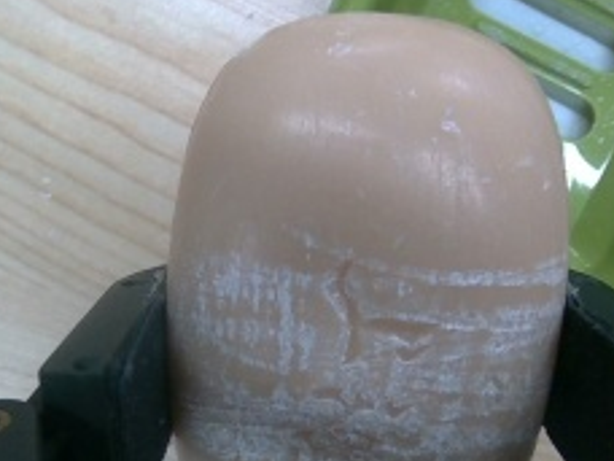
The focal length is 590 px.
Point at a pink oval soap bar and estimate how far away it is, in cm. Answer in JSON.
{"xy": [370, 243], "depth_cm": 6.7}
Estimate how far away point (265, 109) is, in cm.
6.9
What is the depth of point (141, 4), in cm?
14.1
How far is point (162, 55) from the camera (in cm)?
14.4
